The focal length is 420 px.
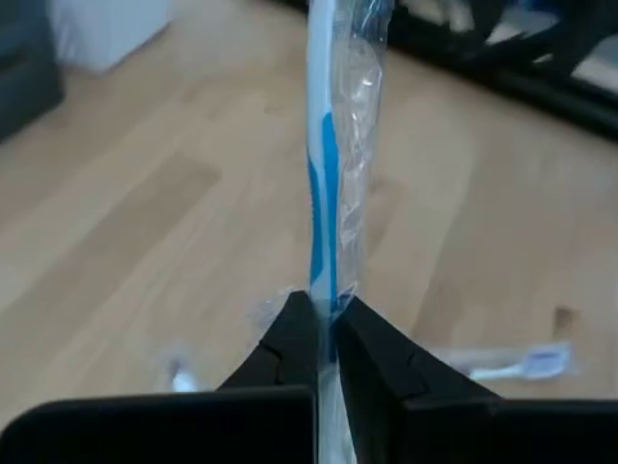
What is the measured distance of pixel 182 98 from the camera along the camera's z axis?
394 mm

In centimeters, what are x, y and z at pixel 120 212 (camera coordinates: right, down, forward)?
(-14.3, -1.5, 30.7)

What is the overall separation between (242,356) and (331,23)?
21.3cm

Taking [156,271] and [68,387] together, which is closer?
[68,387]

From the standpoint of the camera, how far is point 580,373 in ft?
0.97

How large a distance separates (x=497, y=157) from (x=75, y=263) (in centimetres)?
38.5

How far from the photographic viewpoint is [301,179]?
0.36 metres

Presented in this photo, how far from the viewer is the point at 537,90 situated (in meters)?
0.47

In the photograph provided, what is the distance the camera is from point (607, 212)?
15.73 inches

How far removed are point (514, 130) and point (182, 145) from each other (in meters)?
0.34

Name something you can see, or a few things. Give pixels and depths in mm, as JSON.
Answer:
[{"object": "wrapped blue-and-white toothbrush", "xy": [326, 193], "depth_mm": 99}]

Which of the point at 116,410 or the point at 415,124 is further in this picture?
the point at 415,124

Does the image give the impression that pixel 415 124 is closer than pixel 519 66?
Yes

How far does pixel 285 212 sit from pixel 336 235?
0.774 ft

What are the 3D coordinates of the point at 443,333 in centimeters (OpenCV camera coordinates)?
(9.4, 7.1, 29.6)

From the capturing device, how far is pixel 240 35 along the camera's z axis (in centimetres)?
47.1

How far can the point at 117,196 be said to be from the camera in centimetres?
31.5

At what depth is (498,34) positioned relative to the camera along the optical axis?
0.56 m
